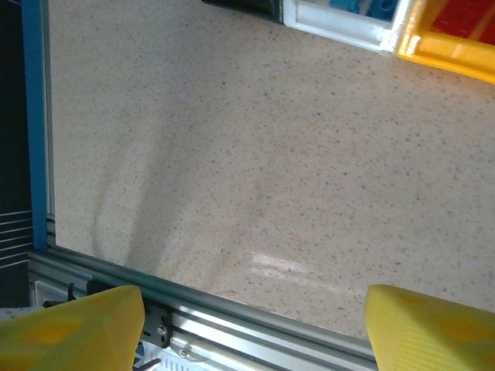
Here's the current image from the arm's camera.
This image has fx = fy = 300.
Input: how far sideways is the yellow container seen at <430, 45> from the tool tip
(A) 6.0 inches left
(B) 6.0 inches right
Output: (B)
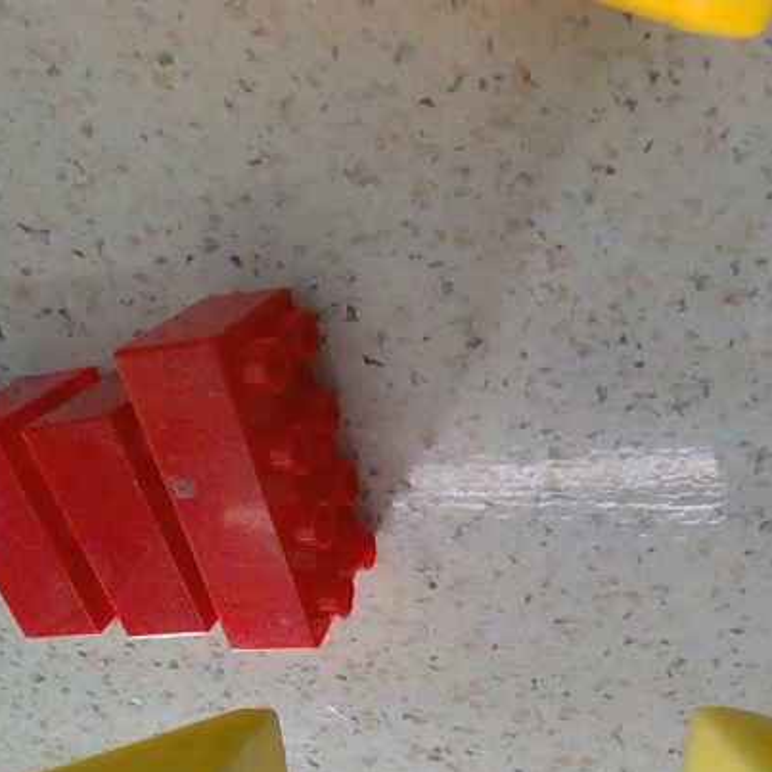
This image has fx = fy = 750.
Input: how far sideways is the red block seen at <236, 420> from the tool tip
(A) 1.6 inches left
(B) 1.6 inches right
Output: (A)
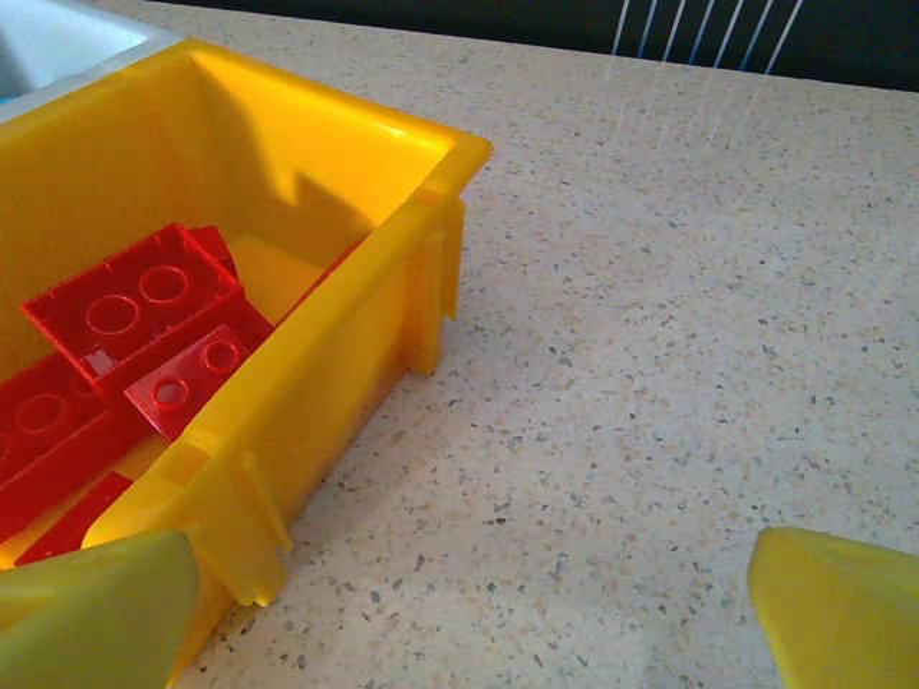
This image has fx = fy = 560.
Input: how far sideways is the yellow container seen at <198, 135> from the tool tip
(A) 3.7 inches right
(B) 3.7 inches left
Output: (B)
